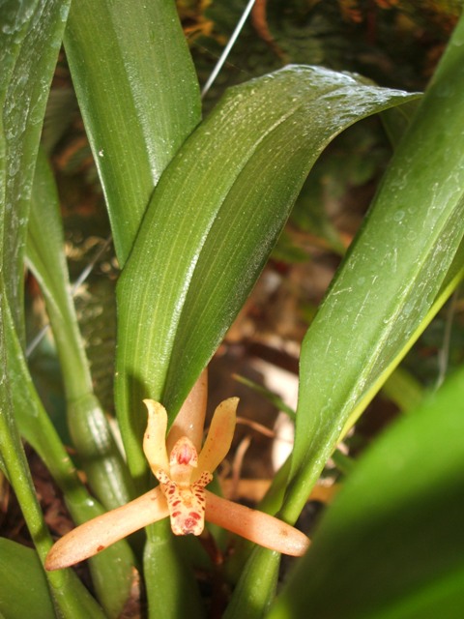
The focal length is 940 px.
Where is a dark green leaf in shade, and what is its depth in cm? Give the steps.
Location: (220, 229)
Endpoints: (128, 458), (313, 70)
Size in the image = √((313 - 128)² + (458 - 70)²) = 430 px
Real size ≈ 11.7 cm
Distance = focal length × real size / size in the image = 940 × 11.7 / 430 = 25.6 cm
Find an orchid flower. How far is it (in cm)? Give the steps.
Location: (181, 488)
Endpoints: (45, 560), (229, 446)
Size in the image = √((229 - 45)² + (560 - 446)²) = 216 px
Real size ≈ 5.4 cm
Distance = focal length × real size / size in the image = 940 × 5.4 / 216 = 23.5 cm
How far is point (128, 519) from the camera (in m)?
0.236
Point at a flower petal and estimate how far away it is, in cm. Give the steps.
Location: (106, 530)
Endpoints: (45, 563), (164, 498)
Size in the image = √((164 - 45)² + (563 - 498)²) = 136 px
Real size ≈ 3.4 cm
Distance = focal length × real size / size in the image = 940 × 3.4 / 136 = 23.5 cm
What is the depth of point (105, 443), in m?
0.300
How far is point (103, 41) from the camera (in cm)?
26.3
